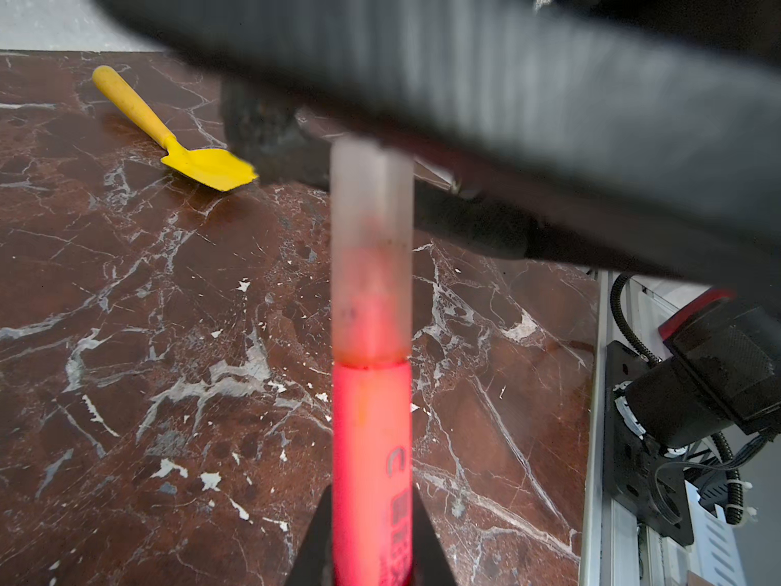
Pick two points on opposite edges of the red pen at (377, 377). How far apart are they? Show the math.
Actual size ≈ 1.4 cm
Edges: (333, 377), (410, 377)
Size in the image = 410 - 333 = 77 px
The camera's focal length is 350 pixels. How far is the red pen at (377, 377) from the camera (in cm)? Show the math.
Distance from the camera = focal length × actual size / size in the image = 350 × 1.4 / 77 = 6.4 cm
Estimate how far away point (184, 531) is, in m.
0.173
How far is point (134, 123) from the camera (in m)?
0.358
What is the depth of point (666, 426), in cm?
30.4
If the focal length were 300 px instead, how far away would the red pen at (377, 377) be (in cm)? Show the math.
Distance from the camera = focal length × actual size / size in the image = 300 × 1.4 / 77 = 5.5 cm
